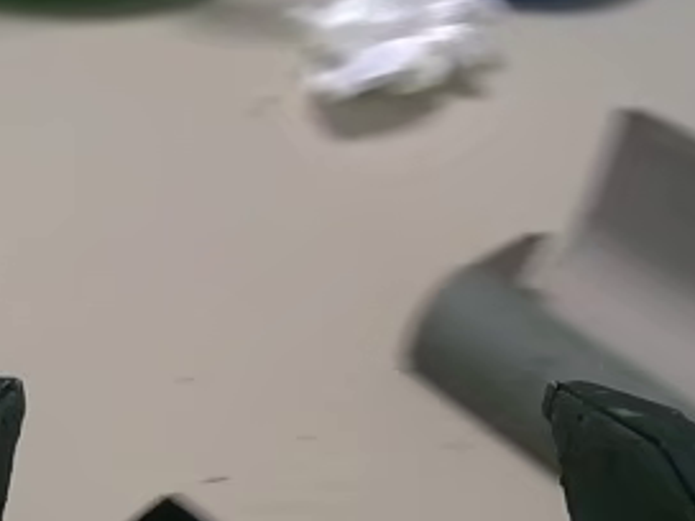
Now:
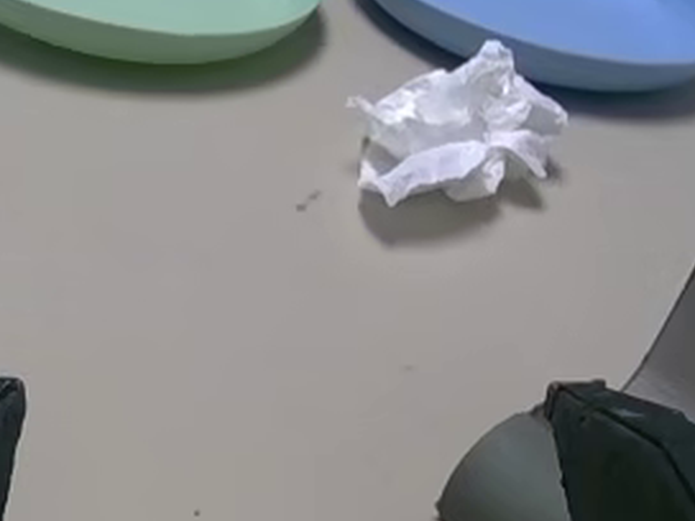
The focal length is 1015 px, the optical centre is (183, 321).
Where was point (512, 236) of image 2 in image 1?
[456, 119]
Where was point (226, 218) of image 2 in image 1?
[184, 126]
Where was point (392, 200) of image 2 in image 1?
[339, 97]
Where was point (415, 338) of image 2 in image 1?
[370, 216]
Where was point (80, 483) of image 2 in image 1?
[73, 363]
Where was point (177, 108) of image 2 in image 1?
[129, 31]
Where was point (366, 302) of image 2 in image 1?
[323, 189]
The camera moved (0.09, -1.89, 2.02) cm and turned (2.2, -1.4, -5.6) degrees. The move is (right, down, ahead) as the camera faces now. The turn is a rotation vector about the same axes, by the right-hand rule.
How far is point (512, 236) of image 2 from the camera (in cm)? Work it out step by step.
Match in image 1: (456, 119)
Lens distortion: small
Corrected for the turn = (456, 119) rotated by (-2.2, 1.4, 5.6) degrees = (497, 187)
Parallax in y = 187 - 236 = -49 px
Pixels from centre = 187 - 321 = -134 px
Depth = (focal length * move down - pixels from centre * move ahead) / parallax = (1015 * (-1.89) - (-134) * 2.02) / (-49) = (-1918.35 - (-270.68)) / (-49) = -1647.67 / (-49) = 33.6 cm
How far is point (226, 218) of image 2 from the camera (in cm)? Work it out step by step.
Match in image 1: (184, 126)
Lens distortion: small
Corrected for the turn = (184, 126) rotated by (-2.2, 1.4, 5.6) degrees = (226, 168)
Parallax in y = 168 - 218 = -50 px
Pixels from centre = 168 - 321 = -153 px
Depth = (focal length * move down - pixels from centre * move ahead) / parallax = (1015 * (-1.89) - (-153) * 2.02) / (-50) = (-1918.35 - (-309.06)) / (-50) = -1609.29 / (-50) = 32.2 cm
